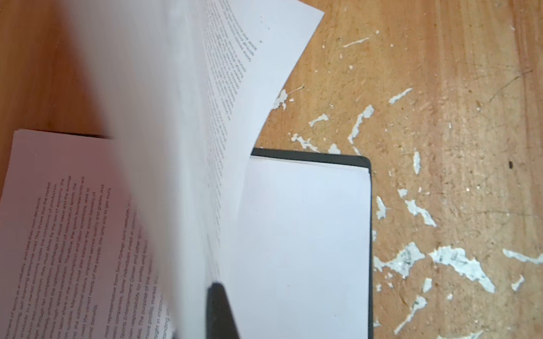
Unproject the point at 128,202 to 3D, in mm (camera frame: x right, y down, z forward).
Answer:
(-116, 25, 265)

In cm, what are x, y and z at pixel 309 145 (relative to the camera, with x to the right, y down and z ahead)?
(2.7, -1.9, 27.3)

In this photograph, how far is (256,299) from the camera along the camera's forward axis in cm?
26.0

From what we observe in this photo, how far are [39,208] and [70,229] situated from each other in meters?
0.035

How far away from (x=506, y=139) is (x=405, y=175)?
71 mm

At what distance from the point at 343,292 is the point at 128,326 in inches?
6.13

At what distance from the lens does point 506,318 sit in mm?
263

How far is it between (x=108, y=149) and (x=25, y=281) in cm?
12.0

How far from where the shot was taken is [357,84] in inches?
10.91

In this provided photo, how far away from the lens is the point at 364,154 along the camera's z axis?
0.892 feet

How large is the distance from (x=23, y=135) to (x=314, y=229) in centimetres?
26.2

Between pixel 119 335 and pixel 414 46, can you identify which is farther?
pixel 414 46

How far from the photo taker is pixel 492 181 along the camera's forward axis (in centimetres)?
27.0

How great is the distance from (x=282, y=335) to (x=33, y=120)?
10.50 inches

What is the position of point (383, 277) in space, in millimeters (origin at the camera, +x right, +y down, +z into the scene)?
(71, 65, 265)

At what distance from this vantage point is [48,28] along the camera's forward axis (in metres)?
0.285

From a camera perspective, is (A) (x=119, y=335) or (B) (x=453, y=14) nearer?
(A) (x=119, y=335)

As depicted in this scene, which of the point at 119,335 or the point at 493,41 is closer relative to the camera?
the point at 119,335

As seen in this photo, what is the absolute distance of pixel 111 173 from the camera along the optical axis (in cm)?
26.7

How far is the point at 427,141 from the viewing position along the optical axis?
0.273 meters

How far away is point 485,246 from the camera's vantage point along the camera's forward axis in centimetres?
26.7
